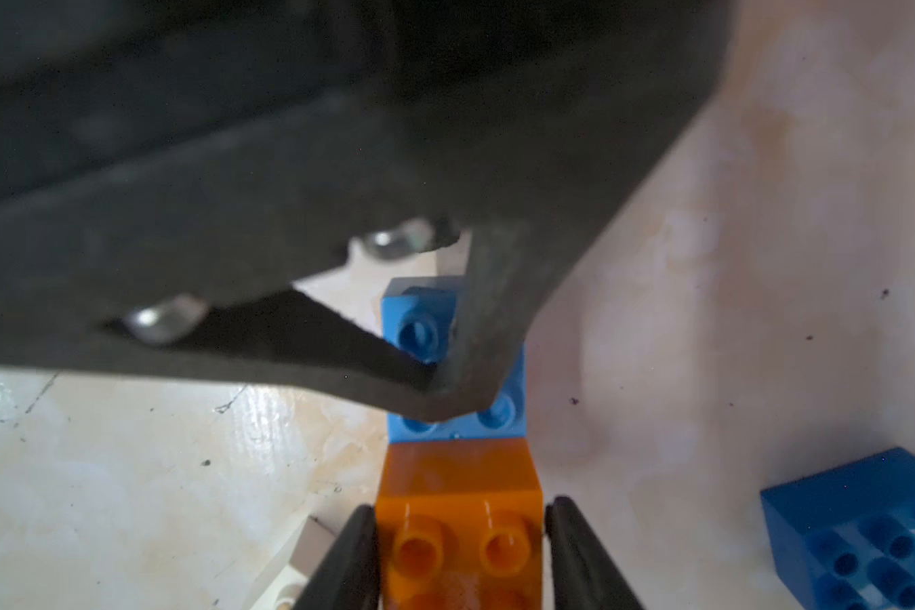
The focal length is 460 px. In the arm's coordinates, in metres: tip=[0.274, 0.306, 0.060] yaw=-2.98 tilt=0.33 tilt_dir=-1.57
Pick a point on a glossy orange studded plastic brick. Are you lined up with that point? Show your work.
Glossy orange studded plastic brick: pixel (463, 590)
Spot straight below the gripper: (468, 532)
Gap right in the picture ~ -0.001 m
Gap up in the picture ~ -0.006 m
Picture right, in the arm's axes = (cos(yaw), sin(yaw)) = (cos(-2.98), sin(-2.98)) = (-0.987, -0.161)
Picture up, in the arm's axes = (-sin(yaw), cos(yaw)) = (0.161, -0.987)
Move = gap right * picture right + gap up * picture up = -0.001 * (-0.987, -0.161) + (-0.006) * (0.161, -0.987) = (0.000, 0.006) m
Target = tip + move = (0.274, 0.306) + (0.000, 0.006) = (0.274, 0.312) m
Distance to move = sqrt(0.000**2 + 0.006**2) = 0.006 m
Lined up (within 0.02 m)? 0.006 < 0.02, so yes
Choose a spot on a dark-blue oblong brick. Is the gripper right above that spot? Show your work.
Dark-blue oblong brick: pixel (870, 529)
Spot straight below the gripper: (468, 532)
Gap right in the picture ~ 0.122 m
Gap up in the picture ~ -0.025 m
Picture right, in the arm's axes = (cos(yaw), sin(yaw)) = (cos(-2.98), sin(-2.98)) = (-0.987, -0.161)
Picture up, in the arm's axes = (-sin(yaw), cos(yaw)) = (0.161, -0.987)
Move = gap right * picture right + gap up * picture up = 0.122 * (-0.987, -0.161) + (-0.025) * (0.161, -0.987) = (-0.124, 0.005) m
Target = tip + move = (0.274, 0.306) + (-0.124, 0.005) = (0.150, 0.311) m
Distance to move = sqrt((-0.124)**2 + 0.005**2) = 0.124 m
Lined up (within 0.02 m)? 0.124 >= 0.02, so no
